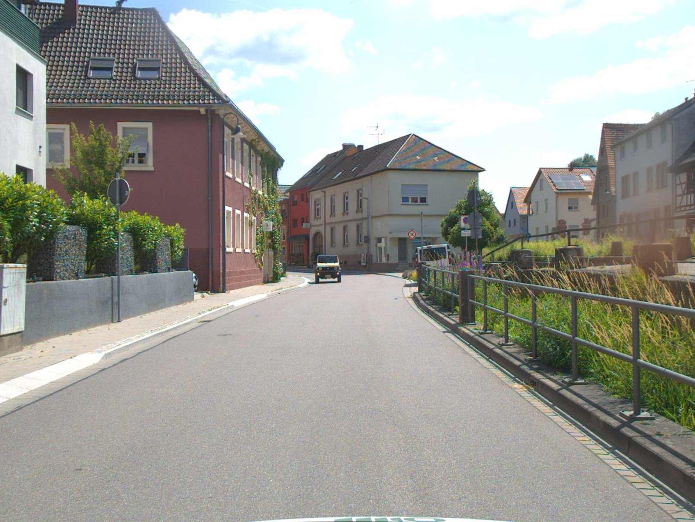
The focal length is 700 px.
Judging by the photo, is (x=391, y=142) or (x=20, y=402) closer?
(x=20, y=402)

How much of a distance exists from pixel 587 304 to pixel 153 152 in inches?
900

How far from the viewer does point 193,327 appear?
15354 millimetres

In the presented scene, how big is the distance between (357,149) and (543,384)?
71705mm

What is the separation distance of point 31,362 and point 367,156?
215 ft

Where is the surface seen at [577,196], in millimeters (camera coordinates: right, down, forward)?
(25788, -6846, 78363)

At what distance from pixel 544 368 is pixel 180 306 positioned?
14.1 m

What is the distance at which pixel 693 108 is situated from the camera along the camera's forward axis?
4757 cm

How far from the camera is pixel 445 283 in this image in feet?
61.9

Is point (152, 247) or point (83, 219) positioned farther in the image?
point (152, 247)

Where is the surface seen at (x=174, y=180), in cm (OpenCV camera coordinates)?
(-709, -314, 2872)

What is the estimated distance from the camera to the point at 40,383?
8297mm

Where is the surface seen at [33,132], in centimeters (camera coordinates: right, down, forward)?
(-994, -387, 2226)

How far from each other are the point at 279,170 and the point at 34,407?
37.5 metres

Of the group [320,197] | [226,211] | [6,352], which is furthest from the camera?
[320,197]

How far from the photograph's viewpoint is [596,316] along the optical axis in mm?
8854

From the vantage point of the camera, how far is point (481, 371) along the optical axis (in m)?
9.45

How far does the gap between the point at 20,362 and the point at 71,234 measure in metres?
4.39

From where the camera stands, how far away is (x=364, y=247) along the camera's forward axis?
67380mm

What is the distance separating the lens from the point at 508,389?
8.22 metres

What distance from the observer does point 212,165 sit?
94.9 feet

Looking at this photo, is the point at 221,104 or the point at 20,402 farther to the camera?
the point at 221,104

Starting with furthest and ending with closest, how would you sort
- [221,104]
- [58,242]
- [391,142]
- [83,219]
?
[391,142] > [221,104] > [83,219] > [58,242]
